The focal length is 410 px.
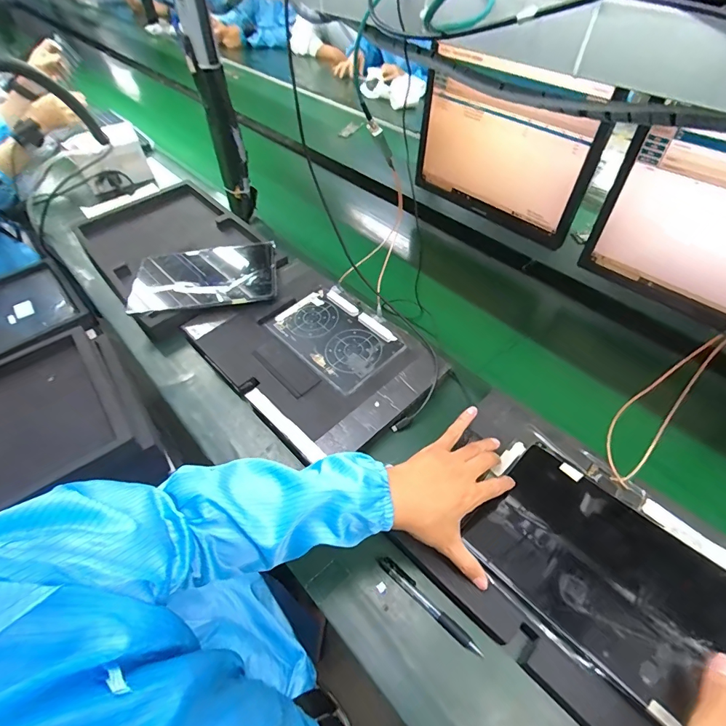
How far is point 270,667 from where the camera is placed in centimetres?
53.7

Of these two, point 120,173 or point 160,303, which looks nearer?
point 160,303

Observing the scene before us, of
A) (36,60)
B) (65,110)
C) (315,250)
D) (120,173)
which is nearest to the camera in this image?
(36,60)

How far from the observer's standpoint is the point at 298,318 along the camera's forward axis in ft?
2.185

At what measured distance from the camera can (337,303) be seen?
68.6cm

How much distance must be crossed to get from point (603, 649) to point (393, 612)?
0.204m

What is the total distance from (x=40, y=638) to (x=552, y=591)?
1.432 feet

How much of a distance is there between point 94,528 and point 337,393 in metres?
0.342

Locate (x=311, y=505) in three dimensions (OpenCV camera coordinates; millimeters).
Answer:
(-47, 132, 377)

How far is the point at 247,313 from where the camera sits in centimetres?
65.9

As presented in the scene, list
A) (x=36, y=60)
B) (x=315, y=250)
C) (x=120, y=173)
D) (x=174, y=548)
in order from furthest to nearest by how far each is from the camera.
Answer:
(x=315, y=250)
(x=120, y=173)
(x=36, y=60)
(x=174, y=548)

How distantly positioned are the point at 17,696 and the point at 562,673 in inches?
17.04

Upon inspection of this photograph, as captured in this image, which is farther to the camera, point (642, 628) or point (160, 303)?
point (160, 303)

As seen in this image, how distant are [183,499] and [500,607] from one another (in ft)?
1.113

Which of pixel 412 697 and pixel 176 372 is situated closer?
pixel 412 697

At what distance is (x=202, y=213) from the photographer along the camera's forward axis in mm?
796

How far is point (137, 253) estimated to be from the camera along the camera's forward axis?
2.359ft

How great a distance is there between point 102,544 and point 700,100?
53.1 centimetres

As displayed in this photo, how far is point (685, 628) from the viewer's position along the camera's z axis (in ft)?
1.300

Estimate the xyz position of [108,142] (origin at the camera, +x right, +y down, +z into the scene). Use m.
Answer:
(-0.420, -0.363, 0.675)

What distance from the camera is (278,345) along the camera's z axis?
2.061 feet

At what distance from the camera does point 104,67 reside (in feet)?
2.923

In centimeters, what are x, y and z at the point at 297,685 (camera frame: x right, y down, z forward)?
(-8.8, 42.9, 54.5)
